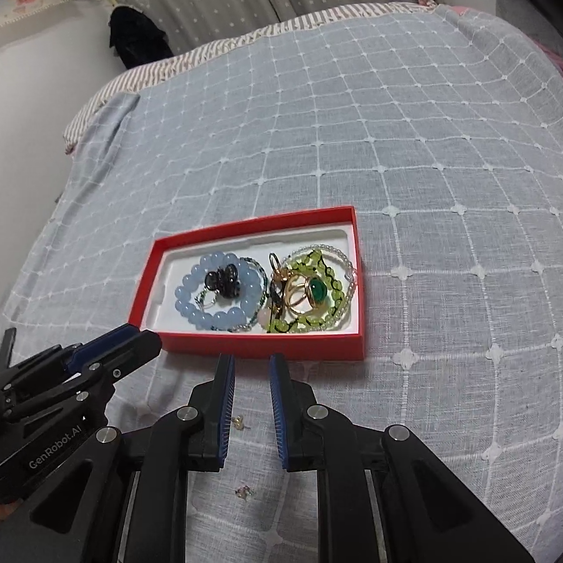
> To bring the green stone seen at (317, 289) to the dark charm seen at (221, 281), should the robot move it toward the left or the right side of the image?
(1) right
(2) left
2
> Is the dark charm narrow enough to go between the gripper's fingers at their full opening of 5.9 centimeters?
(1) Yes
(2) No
1
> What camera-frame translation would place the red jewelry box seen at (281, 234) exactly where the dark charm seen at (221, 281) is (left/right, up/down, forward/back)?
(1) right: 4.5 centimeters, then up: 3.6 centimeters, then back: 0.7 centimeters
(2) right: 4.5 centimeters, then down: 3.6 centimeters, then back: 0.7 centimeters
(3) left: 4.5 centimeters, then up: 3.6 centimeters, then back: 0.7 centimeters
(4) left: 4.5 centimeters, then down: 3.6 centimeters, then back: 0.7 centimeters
4
